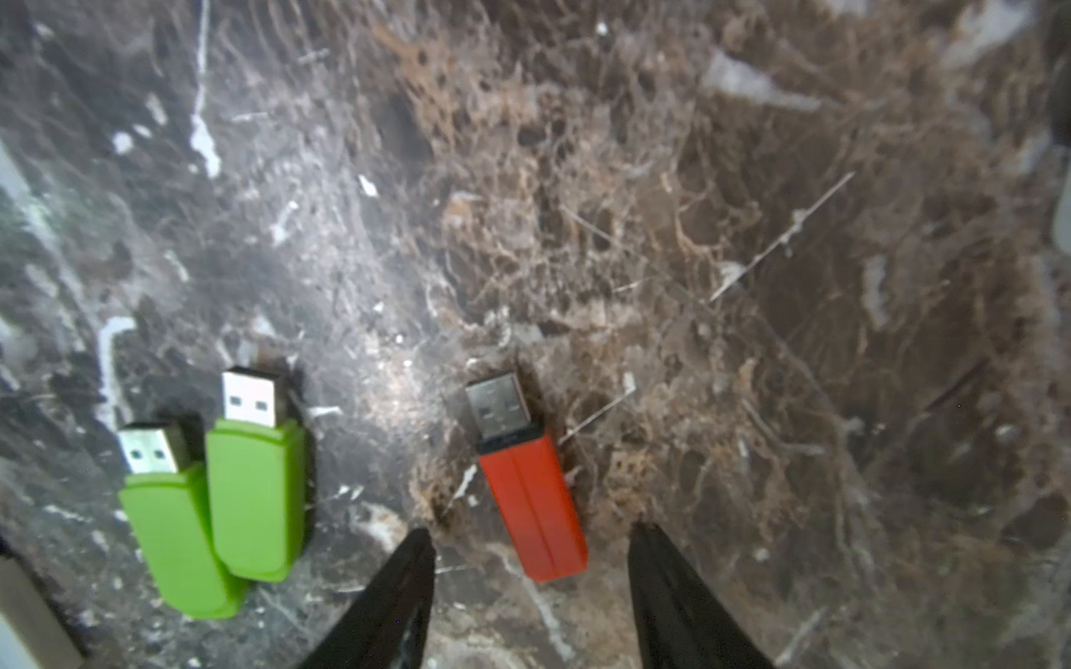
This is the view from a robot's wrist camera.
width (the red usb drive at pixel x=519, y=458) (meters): 0.017
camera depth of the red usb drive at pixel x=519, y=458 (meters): 0.086
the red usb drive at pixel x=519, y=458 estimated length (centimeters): 5.2
